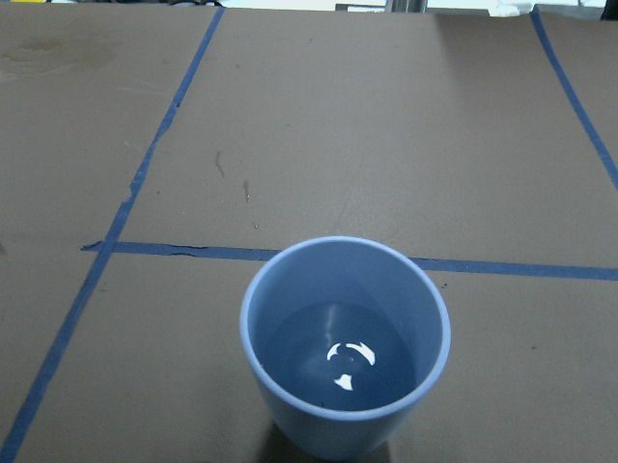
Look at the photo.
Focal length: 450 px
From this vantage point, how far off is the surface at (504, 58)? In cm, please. 50.6 cm.
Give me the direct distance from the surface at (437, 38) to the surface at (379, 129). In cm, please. 20.0 cm.
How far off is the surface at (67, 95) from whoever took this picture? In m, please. 0.455 m.
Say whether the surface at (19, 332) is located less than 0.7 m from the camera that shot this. Yep.
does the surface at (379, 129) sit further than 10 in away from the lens Yep.
